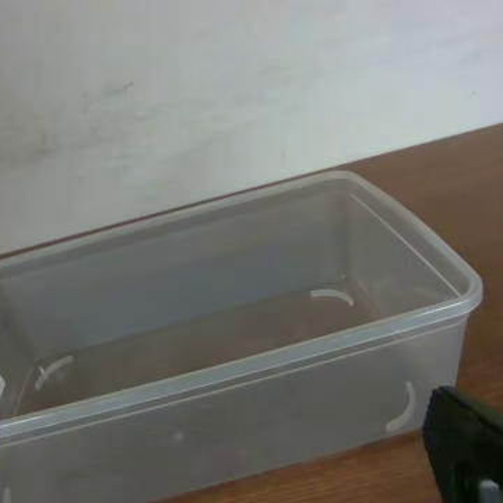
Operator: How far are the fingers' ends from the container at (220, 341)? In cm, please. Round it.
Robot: 28 cm
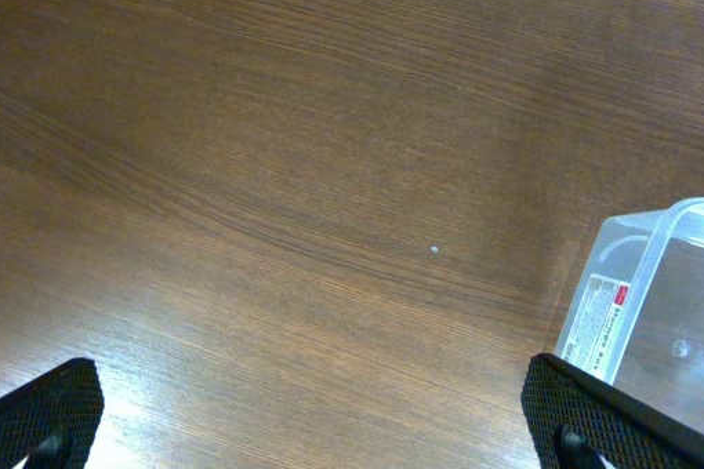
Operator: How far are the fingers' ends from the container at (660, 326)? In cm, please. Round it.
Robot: 36 cm
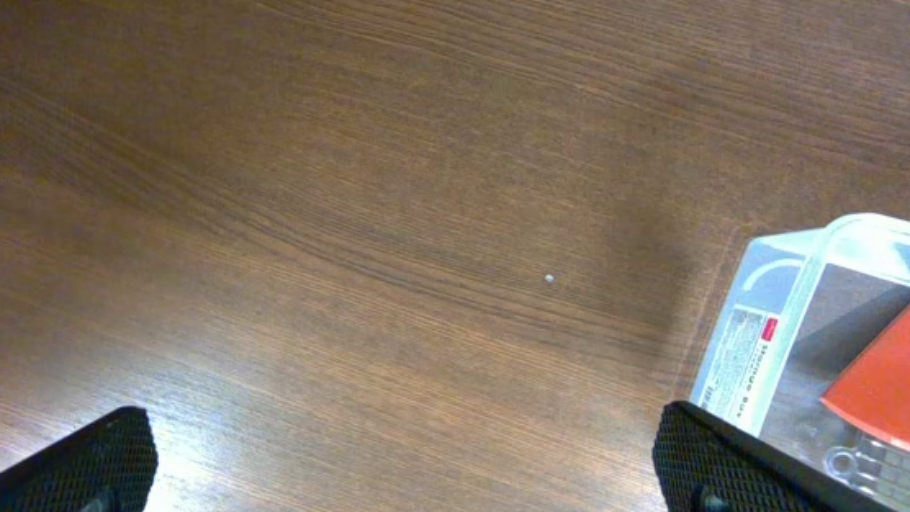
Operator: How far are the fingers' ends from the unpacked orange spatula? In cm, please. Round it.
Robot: 36 cm
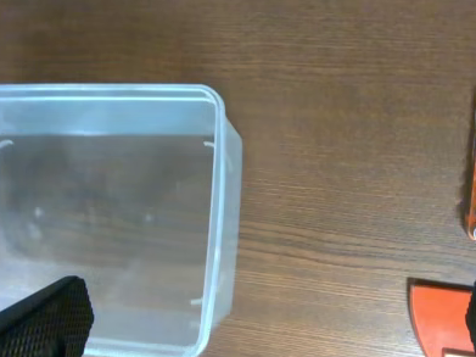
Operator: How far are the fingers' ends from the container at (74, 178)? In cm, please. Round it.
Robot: 37 cm
